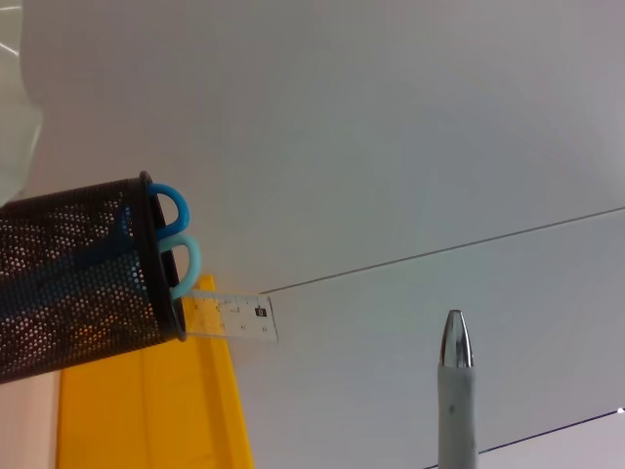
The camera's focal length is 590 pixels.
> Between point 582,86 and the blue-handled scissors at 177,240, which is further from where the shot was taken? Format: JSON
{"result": "point 582,86"}
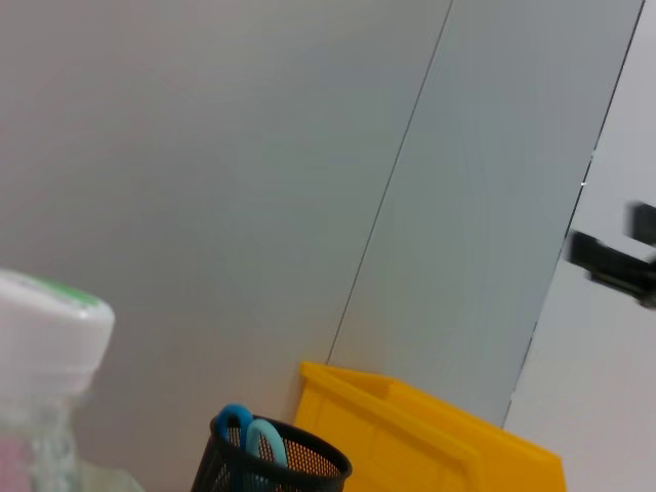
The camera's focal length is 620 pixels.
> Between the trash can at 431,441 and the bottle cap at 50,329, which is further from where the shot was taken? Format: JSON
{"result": "trash can"}
